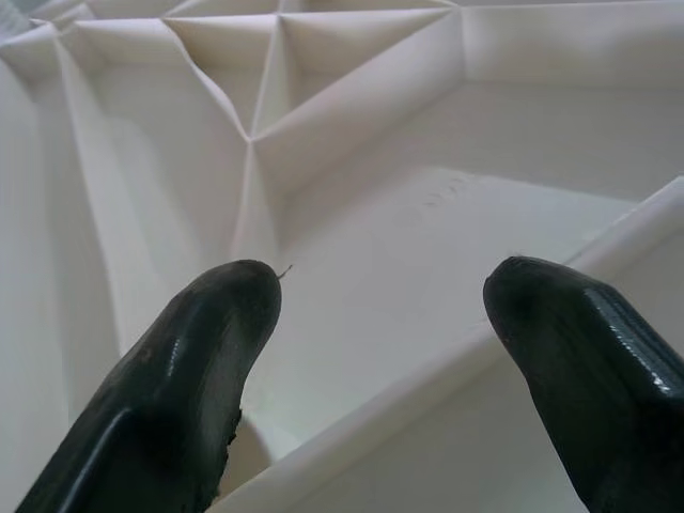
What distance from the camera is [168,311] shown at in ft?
0.232

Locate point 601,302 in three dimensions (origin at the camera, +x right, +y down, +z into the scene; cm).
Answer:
(4.1, 0.8, 6.8)

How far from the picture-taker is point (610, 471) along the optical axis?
0.062 metres

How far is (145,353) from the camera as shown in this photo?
2.41 inches

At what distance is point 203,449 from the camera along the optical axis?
63mm

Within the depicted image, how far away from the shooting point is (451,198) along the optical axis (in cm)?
15.6

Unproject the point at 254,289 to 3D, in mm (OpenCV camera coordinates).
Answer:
(-18, 8, 89)

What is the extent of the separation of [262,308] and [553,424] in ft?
0.198

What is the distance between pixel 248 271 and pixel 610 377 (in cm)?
6.7

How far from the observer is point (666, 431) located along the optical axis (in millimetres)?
54

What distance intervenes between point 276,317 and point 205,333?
0.122 ft

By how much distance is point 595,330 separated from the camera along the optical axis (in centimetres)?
6.4

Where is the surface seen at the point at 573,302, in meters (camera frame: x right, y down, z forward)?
(0.038, 0.008, 0.070)

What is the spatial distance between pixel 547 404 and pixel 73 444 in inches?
3.01

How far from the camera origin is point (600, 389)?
62mm

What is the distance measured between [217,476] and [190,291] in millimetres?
32

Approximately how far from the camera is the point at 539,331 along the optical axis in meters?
0.079
